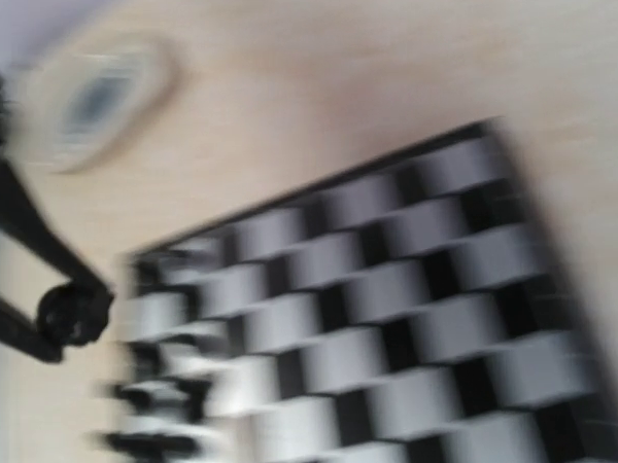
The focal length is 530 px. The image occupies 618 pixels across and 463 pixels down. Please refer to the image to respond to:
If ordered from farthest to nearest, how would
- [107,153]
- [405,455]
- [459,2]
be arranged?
[107,153], [459,2], [405,455]

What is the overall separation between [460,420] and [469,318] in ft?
0.169

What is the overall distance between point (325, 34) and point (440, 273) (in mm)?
268

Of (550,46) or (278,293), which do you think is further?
(550,46)

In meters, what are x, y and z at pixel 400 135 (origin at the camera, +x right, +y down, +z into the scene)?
(0.063, -0.067, 0.358)

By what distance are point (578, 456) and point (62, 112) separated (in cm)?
59.8

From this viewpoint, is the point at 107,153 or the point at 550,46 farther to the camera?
the point at 107,153

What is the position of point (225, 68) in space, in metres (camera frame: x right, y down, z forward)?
(-0.080, -0.156, 0.488)

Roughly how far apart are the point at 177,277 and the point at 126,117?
8.57 inches

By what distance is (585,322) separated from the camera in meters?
0.232

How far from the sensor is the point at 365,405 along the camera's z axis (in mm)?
259

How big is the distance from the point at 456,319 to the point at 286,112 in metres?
0.231

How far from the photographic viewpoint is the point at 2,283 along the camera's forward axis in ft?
1.585

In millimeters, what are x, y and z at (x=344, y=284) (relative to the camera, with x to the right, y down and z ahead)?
(20, 30, 300)

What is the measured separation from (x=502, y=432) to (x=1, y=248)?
20.29 inches

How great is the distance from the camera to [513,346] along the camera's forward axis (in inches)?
9.51

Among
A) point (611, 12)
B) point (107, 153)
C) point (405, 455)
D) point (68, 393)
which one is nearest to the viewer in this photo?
point (405, 455)

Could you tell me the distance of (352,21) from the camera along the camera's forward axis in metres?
0.443

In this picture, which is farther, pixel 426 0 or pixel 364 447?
pixel 426 0

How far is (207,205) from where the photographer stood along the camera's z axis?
40.5 centimetres

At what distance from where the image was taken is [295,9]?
0.490 meters

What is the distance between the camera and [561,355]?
230 mm

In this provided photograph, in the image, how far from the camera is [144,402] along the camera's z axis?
314 millimetres
